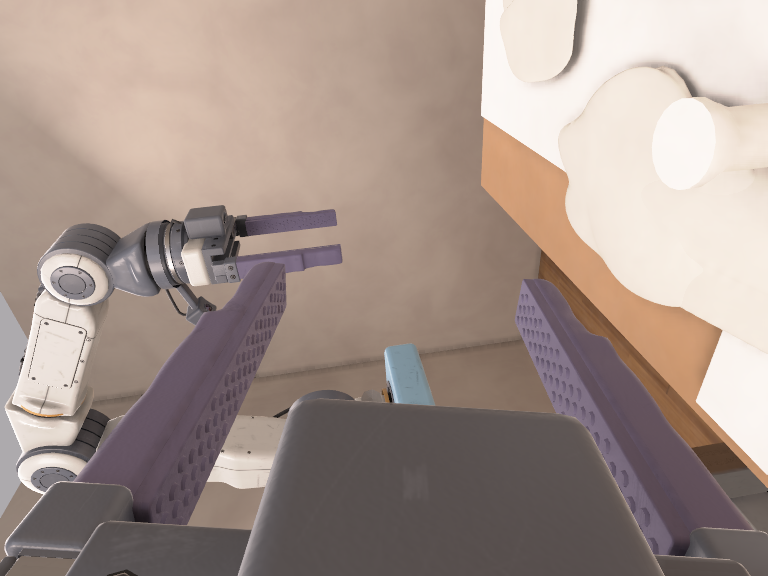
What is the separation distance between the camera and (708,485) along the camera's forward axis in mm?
84

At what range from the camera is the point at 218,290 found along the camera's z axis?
7.886ft

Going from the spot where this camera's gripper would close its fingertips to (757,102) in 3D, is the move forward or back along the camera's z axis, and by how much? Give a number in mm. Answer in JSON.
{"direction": "forward", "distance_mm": 169}

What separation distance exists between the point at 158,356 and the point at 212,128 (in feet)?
4.133

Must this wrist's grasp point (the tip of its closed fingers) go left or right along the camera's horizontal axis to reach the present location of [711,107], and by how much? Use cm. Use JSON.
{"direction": "right", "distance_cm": 18.5}

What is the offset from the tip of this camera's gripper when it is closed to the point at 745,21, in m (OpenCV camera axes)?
(0.248, -0.189, 0.170)

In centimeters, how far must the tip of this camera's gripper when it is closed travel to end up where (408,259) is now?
230.9

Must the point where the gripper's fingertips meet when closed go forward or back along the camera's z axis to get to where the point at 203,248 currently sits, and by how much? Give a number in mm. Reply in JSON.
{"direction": "forward", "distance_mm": 284}

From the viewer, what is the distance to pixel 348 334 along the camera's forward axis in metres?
2.659

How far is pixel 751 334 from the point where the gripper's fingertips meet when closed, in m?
0.331

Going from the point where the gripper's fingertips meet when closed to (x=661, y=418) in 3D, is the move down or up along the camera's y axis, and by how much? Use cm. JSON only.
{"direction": "down", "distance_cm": 2.6}

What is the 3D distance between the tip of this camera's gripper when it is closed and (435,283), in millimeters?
2416

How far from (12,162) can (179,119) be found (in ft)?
2.305

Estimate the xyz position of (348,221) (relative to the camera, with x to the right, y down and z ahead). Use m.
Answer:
(-0.171, -0.320, 2.314)

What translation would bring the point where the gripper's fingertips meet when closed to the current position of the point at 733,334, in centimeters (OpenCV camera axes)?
(26.8, 3.5, 20.9)

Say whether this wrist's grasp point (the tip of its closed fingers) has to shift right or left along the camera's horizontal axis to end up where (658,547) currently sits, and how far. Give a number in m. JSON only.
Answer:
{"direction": "right", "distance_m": 0.038}

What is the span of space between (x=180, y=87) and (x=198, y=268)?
69.63 inches

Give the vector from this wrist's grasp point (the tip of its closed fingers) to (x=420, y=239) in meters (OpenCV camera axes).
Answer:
(0.177, -0.245, 2.252)

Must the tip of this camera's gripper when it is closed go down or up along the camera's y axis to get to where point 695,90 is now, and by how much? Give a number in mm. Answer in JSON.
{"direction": "up", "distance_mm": 162}

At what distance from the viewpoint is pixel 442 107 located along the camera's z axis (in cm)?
210.2
